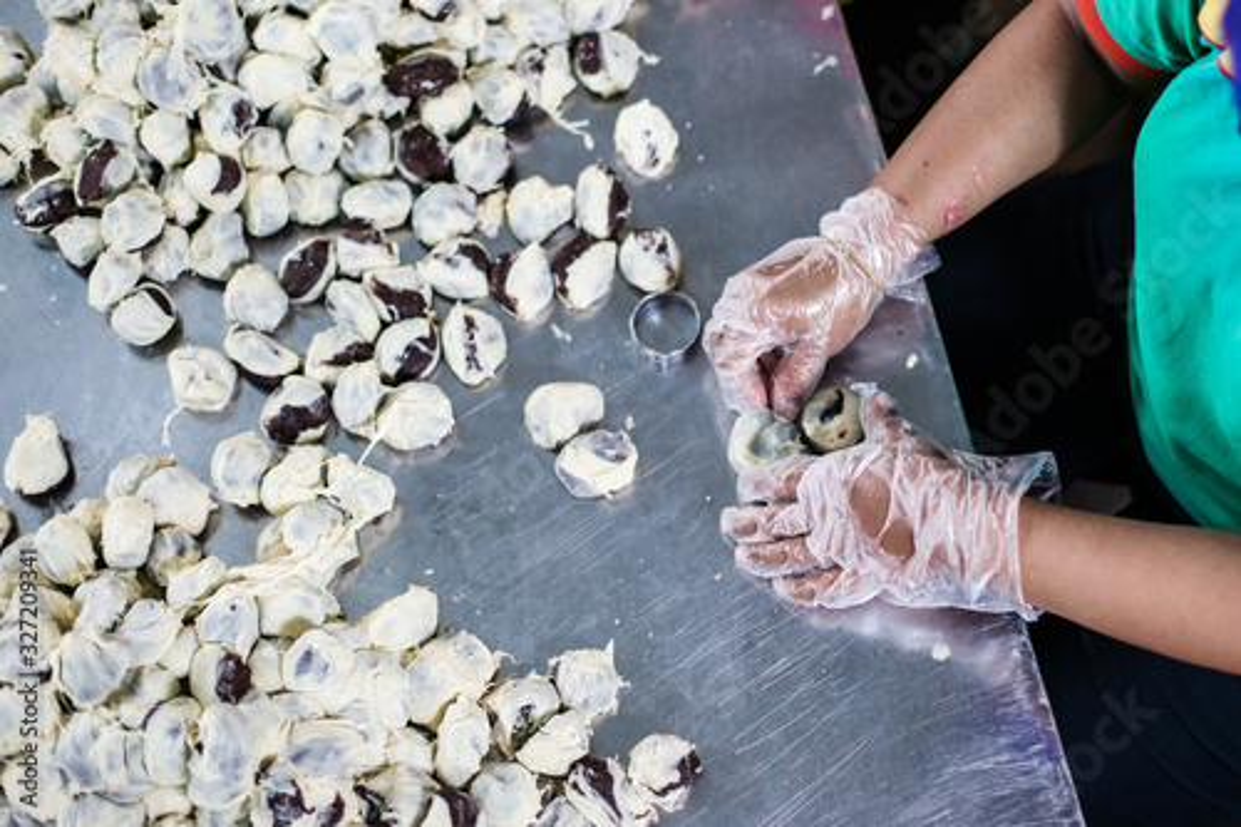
true distance the plastic glove at (889, 522) to the white dough at (562, 413) ... 19.5cm
estimated depth of the plastic glove at (889, 522) ... 88.3cm
the white dough at (562, 413) z distance from camera ... 94.7cm
the black bean filling at (423, 75) depth from viewpoint ... 100.9cm
Euclidean distance the round metal mold at (666, 326) to the spot at (155, 517) ... 31.1cm
the spot at (780, 435) depth from viewpoint ... 94.0cm
real distance the black bean filling at (423, 75) to the spot at (147, 304) ... 21.2cm
